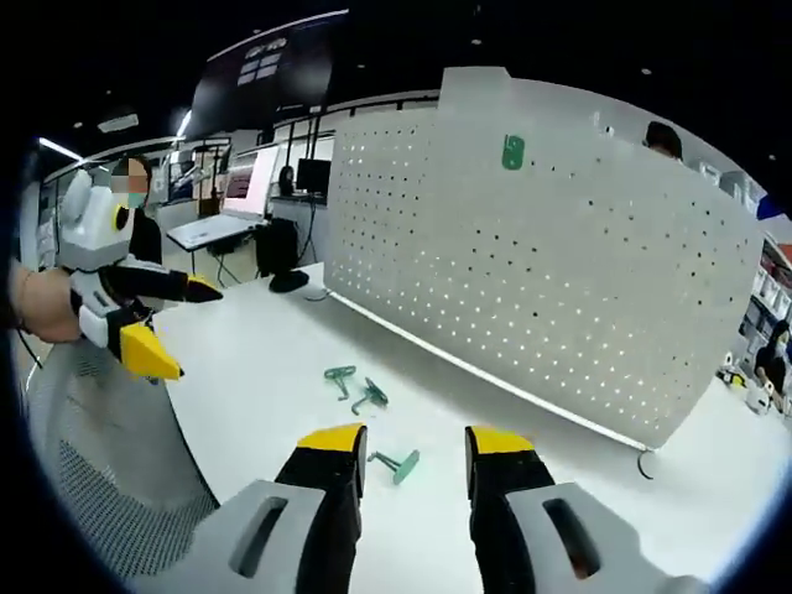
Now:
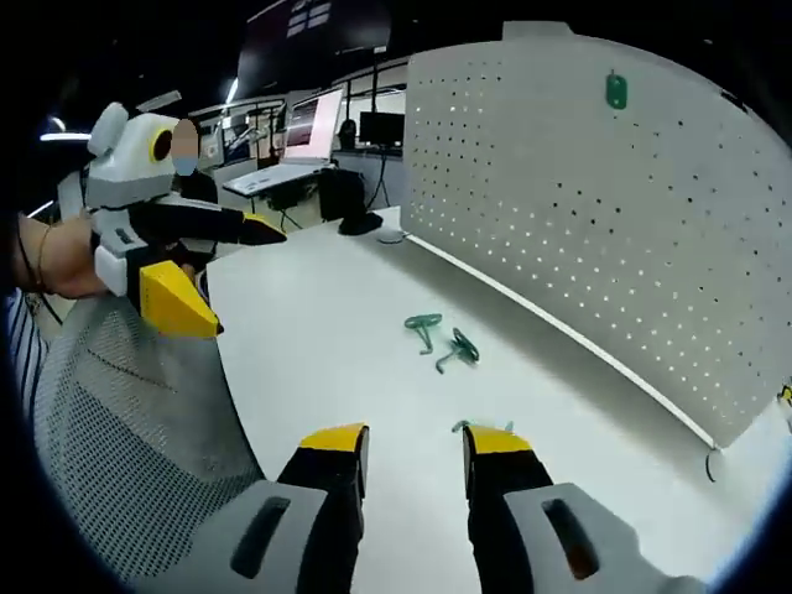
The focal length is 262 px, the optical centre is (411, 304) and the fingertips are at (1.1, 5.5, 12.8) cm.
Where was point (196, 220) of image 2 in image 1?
[149, 281]
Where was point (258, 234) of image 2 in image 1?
[199, 293]
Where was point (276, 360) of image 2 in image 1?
[219, 407]
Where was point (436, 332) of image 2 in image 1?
[351, 381]
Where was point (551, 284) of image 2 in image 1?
[454, 331]
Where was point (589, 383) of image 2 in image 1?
[495, 413]
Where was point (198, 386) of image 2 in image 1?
[152, 429]
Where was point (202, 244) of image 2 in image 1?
[155, 301]
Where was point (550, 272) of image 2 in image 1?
[452, 321]
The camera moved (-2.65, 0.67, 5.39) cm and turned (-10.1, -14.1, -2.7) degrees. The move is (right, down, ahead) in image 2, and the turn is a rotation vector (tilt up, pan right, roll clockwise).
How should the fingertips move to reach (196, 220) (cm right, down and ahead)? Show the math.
Same point in image 1: (149, 281)
Lens distortion: too large to triangulate
Depth by eye ≈ 15.1 cm
Right of the camera ≈ -17.5 cm
Down from the camera ≈ -6.8 cm
Offset = (right, down, depth) − fingertips = (-17.5, -6.8, 15.1) − (1.1, 5.5, 12.8) = (-18.6, -12.3, 2.3) cm
Between the fingers? no
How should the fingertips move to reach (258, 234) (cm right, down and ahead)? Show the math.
Same point in image 1: (199, 293)
Lens distortion: too large to triangulate
Depth by eye ≈ 19.7 cm
Right of the camera ≈ -13.6 cm
Down from the camera ≈ -6.2 cm
Offset = (right, down, depth) − fingertips = (-13.6, -6.2, 19.7) − (1.1, 5.5, 12.8) = (-14.7, -11.7, 6.9) cm
Between the fingers? no
